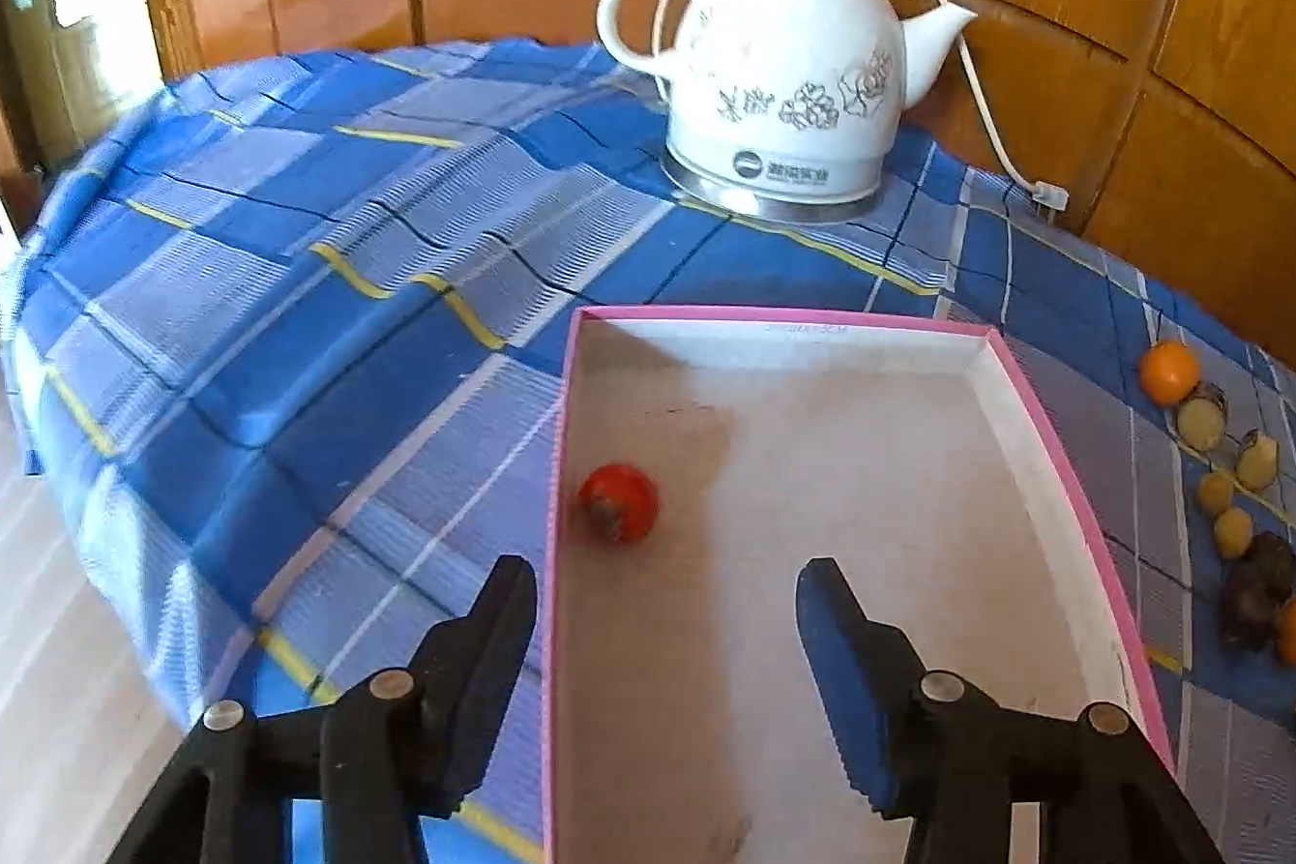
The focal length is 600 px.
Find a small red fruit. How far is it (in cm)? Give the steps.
Location: (617, 495)
Edge pixels: (600, 466), (643, 537)
Size in the image = sqrt((643 - 600)^2 + (537 - 466)^2) = 83 px
Actual size: about 2.6 cm
Depth = focal length * actual size / size in the image = 600 * 2.6 / 83 = 18.8 cm
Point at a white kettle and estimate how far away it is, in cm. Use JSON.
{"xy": [794, 67], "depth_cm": 27.7}
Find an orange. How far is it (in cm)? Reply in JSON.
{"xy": [1170, 369], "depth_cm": 25.6}
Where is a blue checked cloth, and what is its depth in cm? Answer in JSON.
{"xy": [289, 312], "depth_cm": 25.0}
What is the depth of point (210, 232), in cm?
32.4
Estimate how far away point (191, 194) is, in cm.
36.5
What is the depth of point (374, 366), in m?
0.217
